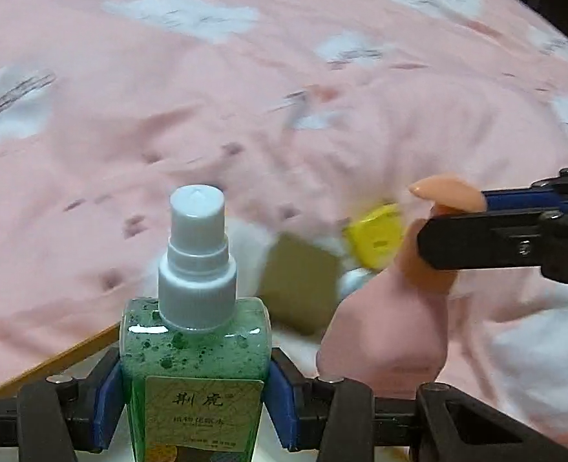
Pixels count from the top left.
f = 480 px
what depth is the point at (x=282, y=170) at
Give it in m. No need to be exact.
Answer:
0.42 m.
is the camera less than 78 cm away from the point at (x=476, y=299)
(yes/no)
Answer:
Yes.
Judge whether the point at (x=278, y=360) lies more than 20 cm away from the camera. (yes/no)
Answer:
No.
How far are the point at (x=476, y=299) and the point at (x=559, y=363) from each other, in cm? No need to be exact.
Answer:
9 cm.
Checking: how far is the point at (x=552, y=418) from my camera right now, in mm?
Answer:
323 mm.
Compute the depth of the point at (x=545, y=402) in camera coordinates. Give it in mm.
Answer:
329 mm.
